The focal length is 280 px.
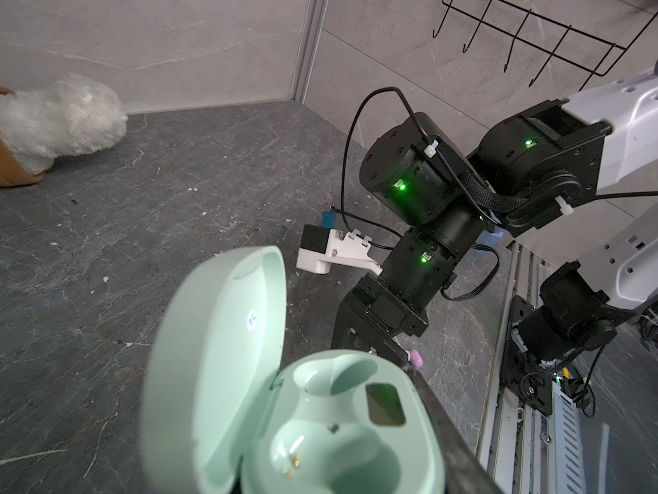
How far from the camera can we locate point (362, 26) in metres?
0.679

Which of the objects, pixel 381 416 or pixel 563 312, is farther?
pixel 563 312

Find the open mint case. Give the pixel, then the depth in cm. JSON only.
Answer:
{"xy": [336, 427], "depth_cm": 6.2}

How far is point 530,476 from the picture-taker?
30.6 centimetres

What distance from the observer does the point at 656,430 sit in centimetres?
40.3

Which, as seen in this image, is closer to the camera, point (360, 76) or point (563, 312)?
point (563, 312)

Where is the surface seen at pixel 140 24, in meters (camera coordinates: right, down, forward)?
(-0.315, -0.350, 0.470)

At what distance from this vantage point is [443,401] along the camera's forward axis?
33.3cm

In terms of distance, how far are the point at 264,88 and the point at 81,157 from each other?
480 mm

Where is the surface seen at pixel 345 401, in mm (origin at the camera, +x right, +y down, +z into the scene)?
(4, 35, 68)

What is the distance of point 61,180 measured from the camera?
369 mm

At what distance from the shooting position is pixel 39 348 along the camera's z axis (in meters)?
0.255

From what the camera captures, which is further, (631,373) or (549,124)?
(631,373)

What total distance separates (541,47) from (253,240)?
25.06 inches

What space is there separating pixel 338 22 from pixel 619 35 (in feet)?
1.942

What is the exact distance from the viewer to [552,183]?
0.184 metres

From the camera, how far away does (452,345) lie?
1.291 ft

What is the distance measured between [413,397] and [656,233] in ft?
1.264
